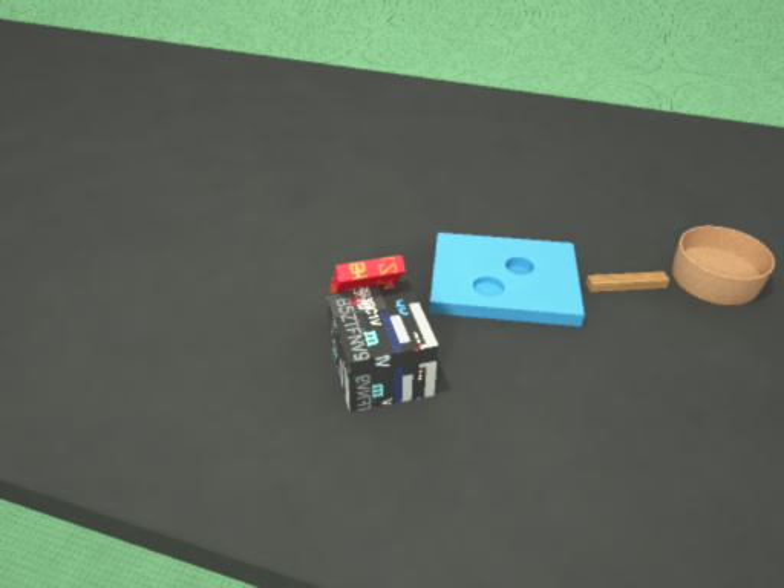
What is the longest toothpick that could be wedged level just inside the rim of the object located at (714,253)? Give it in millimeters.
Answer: 65 millimeters.
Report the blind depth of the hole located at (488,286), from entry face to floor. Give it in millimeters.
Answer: 6 millimeters.
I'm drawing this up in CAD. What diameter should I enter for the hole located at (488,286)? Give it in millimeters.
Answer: 23 millimeters.
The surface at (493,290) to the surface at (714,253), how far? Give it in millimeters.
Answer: 189 millimeters.
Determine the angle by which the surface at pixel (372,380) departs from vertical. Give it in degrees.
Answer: 0 degrees.
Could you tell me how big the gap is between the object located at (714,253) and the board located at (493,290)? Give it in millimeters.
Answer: 77 millimeters.
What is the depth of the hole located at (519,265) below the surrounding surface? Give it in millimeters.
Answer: 9 millimeters.
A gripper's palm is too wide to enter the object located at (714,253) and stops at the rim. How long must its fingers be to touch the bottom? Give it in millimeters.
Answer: 20 millimeters.
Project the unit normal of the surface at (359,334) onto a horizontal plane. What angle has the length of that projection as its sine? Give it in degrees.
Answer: 0 degrees.
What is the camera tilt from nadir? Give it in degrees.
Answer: 49 degrees.
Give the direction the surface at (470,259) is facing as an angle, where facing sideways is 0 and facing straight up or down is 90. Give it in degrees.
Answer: 90 degrees.
